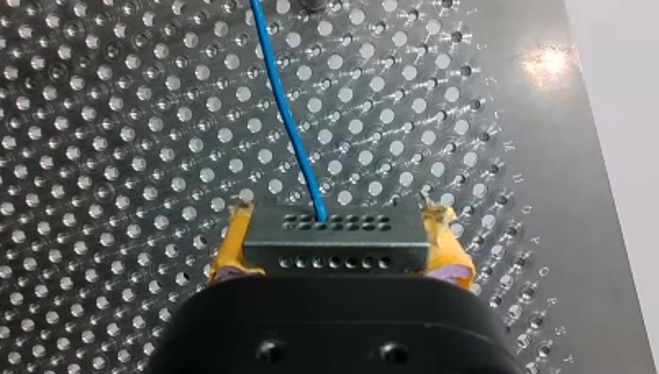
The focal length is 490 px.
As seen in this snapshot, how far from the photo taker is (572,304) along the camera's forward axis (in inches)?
12.76

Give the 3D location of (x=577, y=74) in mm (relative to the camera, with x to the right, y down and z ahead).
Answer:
(154, -69, 307)

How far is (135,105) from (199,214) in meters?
0.08

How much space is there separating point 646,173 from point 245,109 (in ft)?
0.86

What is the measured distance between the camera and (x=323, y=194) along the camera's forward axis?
332mm

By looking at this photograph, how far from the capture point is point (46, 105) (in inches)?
12.81

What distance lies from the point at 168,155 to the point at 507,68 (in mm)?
222

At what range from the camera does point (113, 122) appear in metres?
0.32

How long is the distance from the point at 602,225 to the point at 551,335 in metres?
0.08

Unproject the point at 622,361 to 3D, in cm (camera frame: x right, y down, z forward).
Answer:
(19.6, 11.7, 32.6)

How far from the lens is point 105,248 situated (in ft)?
1.09

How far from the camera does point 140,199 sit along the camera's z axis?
32.6cm

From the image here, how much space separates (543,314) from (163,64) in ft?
0.97

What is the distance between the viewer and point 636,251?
0.32 metres

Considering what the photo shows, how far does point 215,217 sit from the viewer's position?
0.32 metres

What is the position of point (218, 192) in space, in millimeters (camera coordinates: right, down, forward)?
(-72, 4, 322)

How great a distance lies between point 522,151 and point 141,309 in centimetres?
27.2

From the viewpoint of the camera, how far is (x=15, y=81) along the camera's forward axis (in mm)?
326
